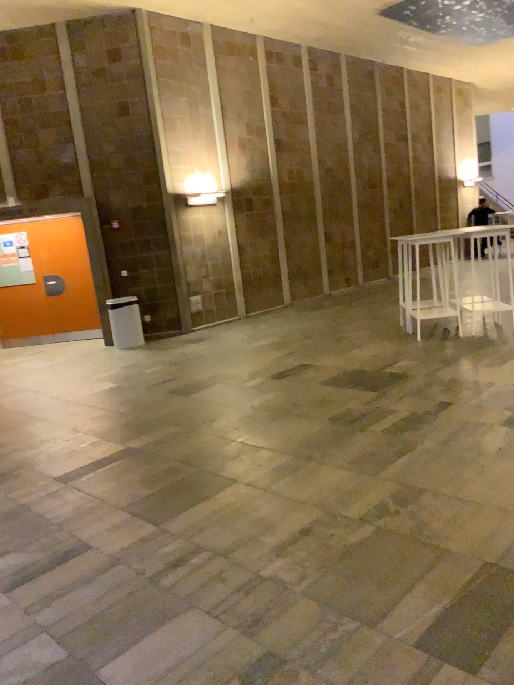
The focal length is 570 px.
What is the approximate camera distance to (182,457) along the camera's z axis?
3.81 m

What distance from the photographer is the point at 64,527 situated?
3.05 metres

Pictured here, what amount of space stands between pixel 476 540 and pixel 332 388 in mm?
2511

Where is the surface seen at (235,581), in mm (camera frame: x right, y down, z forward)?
(-86, 1040, 2408)

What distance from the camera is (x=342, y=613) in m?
2.13

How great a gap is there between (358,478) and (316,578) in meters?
0.93

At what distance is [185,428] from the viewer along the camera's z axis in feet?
14.4

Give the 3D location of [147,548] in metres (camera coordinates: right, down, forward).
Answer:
(-0.52, 1.03, 2.74)

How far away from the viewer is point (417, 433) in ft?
12.3

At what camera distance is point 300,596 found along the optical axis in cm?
225

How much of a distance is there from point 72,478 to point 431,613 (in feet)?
7.97

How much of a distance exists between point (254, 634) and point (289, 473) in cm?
135

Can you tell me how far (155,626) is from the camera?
2.18 m

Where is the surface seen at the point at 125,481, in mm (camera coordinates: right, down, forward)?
(-808, 912, 3535)

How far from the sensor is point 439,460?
3.30 metres

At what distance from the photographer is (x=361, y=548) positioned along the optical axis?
99.1 inches
